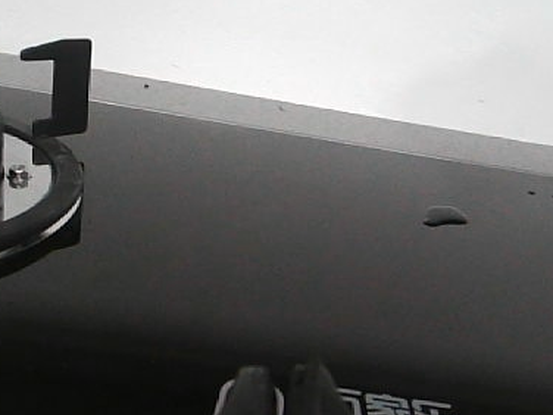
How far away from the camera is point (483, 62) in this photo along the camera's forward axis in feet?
1.835

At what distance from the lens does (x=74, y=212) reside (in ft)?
1.086

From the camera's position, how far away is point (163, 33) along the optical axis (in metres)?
0.548

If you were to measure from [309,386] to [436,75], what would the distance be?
505mm

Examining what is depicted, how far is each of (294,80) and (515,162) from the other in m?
0.177

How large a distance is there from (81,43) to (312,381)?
0.308m

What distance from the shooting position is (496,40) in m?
0.552

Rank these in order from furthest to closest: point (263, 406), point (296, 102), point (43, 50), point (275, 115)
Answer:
point (296, 102) > point (275, 115) > point (43, 50) > point (263, 406)

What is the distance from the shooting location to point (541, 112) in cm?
57.6

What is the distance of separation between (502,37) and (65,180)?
1.186 feet

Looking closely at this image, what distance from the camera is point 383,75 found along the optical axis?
1.849 ft

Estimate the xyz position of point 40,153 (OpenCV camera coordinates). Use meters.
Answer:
(-0.117, -0.027, 0.362)

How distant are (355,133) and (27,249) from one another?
0.288 m

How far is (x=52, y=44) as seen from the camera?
0.354 metres

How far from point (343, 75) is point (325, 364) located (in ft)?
1.137

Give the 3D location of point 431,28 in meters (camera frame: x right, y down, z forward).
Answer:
(0.117, -0.135, 0.548)

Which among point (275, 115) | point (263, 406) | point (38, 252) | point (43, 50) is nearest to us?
point (263, 406)

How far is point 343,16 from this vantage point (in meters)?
0.544

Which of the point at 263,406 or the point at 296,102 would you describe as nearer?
the point at 263,406

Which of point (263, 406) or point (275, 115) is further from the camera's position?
point (275, 115)

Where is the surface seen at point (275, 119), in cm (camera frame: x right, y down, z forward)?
(-0.1, -6.3, 52.2)

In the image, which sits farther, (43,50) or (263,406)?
(43,50)

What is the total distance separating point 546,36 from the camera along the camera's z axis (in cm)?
55.1
